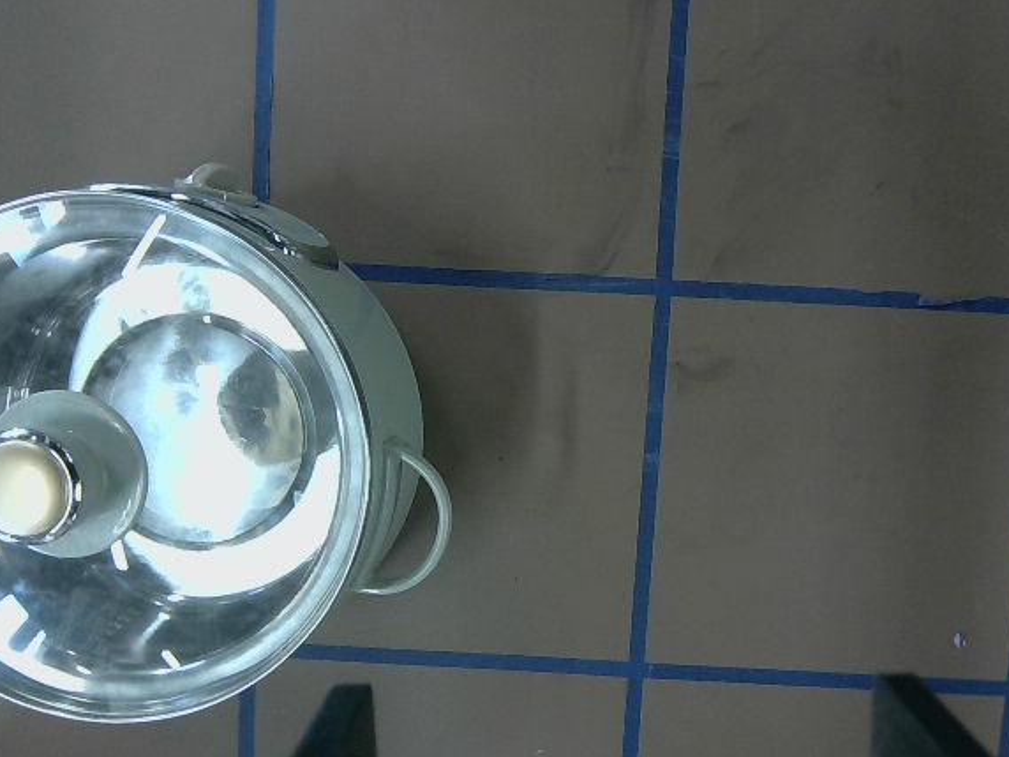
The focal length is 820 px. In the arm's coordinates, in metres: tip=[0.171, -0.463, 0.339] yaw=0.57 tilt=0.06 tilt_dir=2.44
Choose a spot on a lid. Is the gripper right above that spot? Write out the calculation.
Lid: at (177, 436)
Going straight down, the gripper lands at: (587, 467)
Offset right in the image: about -0.208 m
Offset up in the image: about 0.029 m
Image right, in the arm's axes = (cos(yaw), sin(yaw)) = (cos(0.57), sin(0.57)) = (0.842, 0.540)
Image up, in the arm's axes = (-sin(yaw), cos(yaw)) = (-0.540, 0.842)
Move = offset right * image right + offset up * image up = -0.208 * (0.842, 0.540) + 0.029 * (-0.540, 0.842) = (-0.191, -0.088) m
Goal = tip + move = (0.171, -0.463) + (-0.191, -0.088) = (-0.020, -0.551) m
Distance to move = sqrt((-0.191)^2 + (-0.088)^2) = 0.210 m
Lined up (within 0.02 m)? 0.210 >= 0.02, so no
